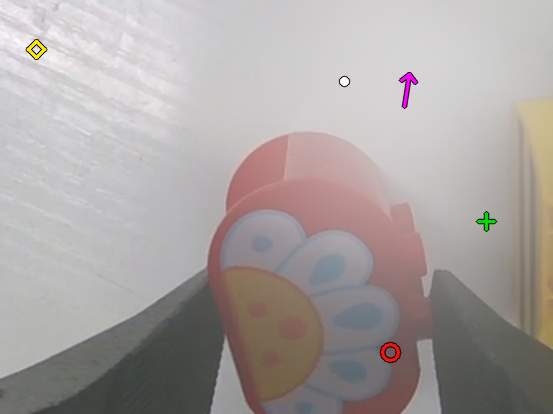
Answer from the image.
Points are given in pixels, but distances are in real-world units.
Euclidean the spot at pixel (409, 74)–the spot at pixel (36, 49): 8.0 cm
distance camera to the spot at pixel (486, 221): 15.0 cm
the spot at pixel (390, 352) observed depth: 12.7 cm
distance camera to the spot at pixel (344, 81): 14.0 cm
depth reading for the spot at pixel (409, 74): 13.8 cm
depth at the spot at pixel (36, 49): 14.2 cm
